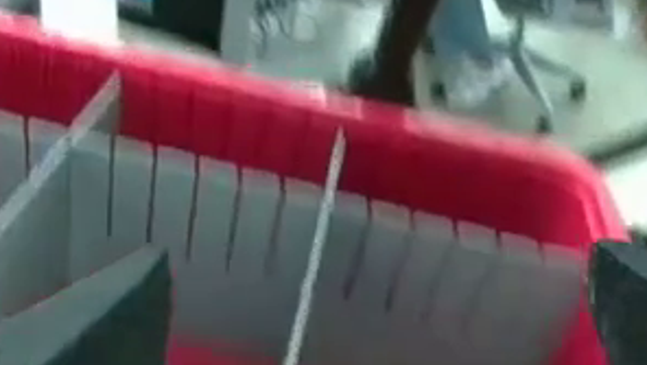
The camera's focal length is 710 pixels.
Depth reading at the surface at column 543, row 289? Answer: 0.5m
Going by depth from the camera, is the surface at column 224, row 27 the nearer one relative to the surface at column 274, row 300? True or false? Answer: false
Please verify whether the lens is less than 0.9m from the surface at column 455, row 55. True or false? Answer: false
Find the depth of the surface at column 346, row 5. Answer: 3.0m
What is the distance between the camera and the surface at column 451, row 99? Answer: 2.6m
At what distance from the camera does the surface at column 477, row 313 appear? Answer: 0.5m
